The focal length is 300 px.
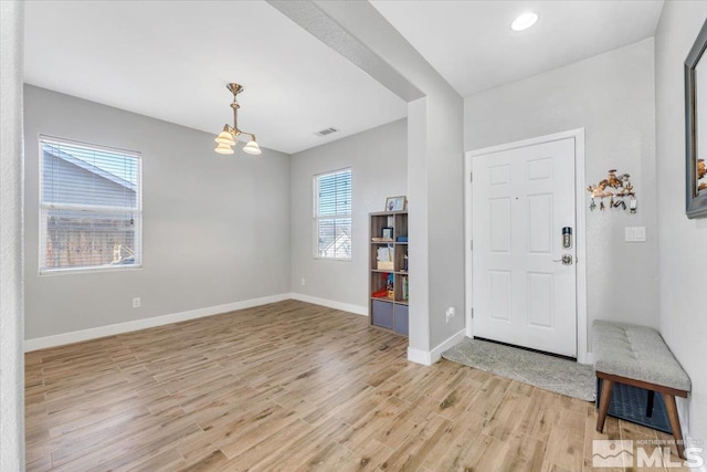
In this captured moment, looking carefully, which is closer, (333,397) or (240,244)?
(333,397)

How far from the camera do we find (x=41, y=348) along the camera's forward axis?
10.3 ft

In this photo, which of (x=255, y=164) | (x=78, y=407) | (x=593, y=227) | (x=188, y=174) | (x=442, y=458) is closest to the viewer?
(x=442, y=458)

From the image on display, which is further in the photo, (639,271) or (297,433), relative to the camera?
(639,271)

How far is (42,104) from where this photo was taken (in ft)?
10.5

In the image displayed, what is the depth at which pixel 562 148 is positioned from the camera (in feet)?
8.99

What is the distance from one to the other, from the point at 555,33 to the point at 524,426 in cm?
285

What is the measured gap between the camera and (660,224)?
2217 mm

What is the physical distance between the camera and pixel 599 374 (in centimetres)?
176

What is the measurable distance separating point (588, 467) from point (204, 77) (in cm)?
409

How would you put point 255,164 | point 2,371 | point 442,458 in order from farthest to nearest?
point 255,164 → point 442,458 → point 2,371

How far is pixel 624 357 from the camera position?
175 cm

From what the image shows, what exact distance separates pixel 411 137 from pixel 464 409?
2.27 metres

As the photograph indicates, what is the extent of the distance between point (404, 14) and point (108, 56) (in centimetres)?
257

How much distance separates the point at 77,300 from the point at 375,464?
3763mm

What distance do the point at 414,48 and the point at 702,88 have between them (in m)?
1.82

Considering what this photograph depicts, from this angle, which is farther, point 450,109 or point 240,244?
point 240,244

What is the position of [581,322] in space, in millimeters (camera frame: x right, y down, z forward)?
(2019, 763, 2637)

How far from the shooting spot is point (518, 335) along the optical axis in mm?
2990

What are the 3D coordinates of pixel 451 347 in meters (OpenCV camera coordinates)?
(0.99, 1.13, 3.02)

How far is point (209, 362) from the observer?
283cm

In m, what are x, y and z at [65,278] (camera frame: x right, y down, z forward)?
(-3.21, 0.47, 3.32)

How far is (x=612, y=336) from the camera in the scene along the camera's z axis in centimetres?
210
